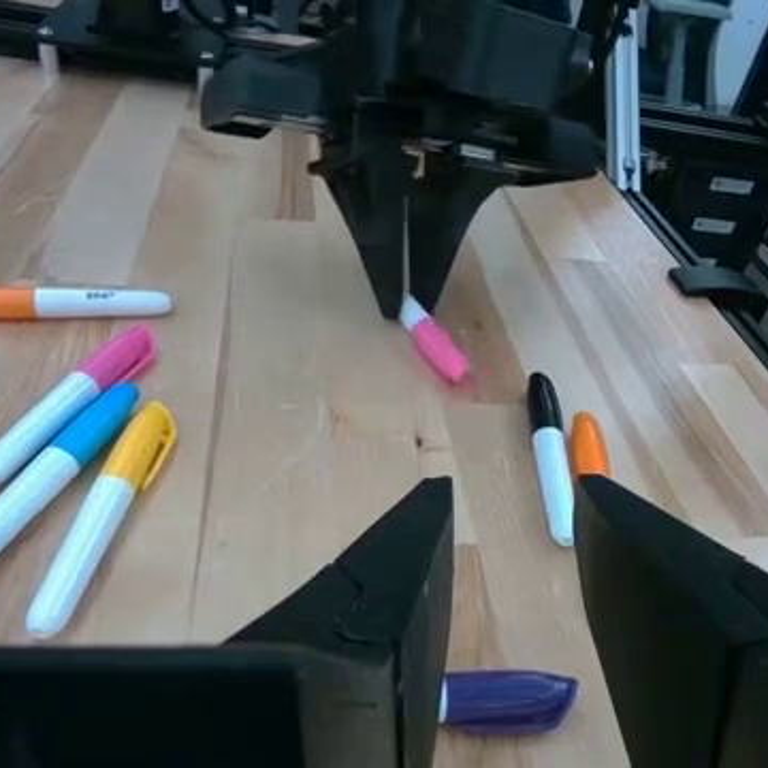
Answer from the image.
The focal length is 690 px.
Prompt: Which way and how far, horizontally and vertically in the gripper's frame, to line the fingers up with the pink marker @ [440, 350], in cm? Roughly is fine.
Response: The sideways and vertical offset from the gripper's axis to the pink marker @ [440, 350] is 2 cm to the left and 3 cm down.

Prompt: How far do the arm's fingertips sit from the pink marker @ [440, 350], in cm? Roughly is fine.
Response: About 20 cm from the pink marker @ [440, 350].

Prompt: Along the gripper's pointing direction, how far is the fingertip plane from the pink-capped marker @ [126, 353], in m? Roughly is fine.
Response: That'd be 0.15 m.

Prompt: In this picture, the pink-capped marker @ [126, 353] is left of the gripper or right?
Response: Easy: left.

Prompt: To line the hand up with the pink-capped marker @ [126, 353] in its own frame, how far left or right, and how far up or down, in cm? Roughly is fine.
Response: Shift 14 cm to the left and 2 cm down.

